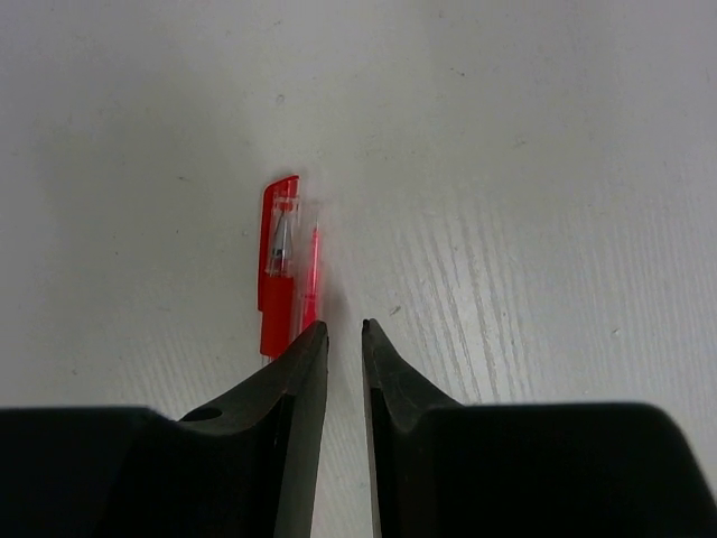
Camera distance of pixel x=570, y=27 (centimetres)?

around 16.6 cm

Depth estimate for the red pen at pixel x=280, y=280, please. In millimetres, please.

around 162 mm

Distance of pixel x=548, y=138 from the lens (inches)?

around 6.7 in

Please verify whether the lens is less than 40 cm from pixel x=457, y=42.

yes

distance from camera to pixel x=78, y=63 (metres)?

around 0.153 m

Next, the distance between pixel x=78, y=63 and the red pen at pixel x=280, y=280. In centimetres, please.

around 10.3 cm

